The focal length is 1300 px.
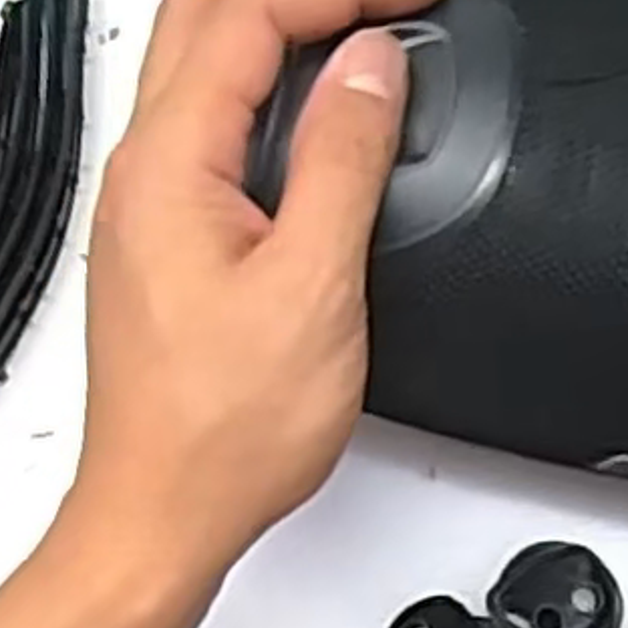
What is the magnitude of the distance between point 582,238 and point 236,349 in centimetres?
8.7

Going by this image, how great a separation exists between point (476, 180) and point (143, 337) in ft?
0.280

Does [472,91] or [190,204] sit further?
[472,91]

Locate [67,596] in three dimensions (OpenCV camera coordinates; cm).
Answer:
(-5.4, 6.2, 27.7)

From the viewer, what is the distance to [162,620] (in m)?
0.273

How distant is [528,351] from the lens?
347 mm

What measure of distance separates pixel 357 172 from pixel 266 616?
0.166m

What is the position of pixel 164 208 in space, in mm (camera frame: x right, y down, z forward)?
(-32, -23, 279)

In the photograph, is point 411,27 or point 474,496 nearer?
point 411,27

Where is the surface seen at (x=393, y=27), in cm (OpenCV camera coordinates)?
(1.8, -6.6, 30.7)

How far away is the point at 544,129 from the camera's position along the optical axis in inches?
12.01

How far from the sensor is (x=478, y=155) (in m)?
0.305

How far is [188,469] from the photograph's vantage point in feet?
0.884

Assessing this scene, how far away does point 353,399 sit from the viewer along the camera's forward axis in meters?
0.282

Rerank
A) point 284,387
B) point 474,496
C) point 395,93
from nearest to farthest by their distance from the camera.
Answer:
point 284,387 < point 395,93 < point 474,496

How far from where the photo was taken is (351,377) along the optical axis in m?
0.281

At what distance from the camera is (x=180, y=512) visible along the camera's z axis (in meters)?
0.271

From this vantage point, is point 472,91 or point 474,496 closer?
point 472,91

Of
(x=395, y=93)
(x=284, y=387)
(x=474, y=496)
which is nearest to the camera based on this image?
(x=284, y=387)

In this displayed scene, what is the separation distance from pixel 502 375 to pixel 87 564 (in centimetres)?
12.5

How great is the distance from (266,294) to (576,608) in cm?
17.1

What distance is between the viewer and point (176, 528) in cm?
27.1

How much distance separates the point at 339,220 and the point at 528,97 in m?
0.058
